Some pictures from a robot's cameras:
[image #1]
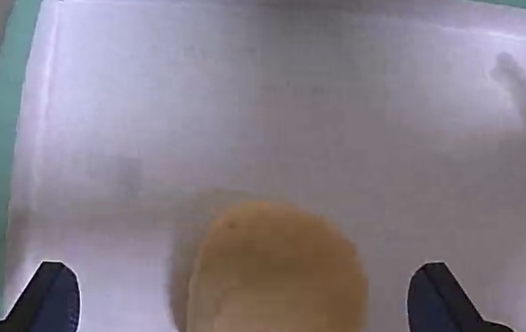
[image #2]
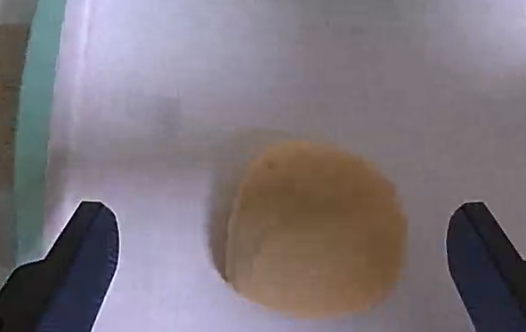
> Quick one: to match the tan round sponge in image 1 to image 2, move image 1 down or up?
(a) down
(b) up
(b) up
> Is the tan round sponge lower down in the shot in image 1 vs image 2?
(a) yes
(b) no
(a) yes
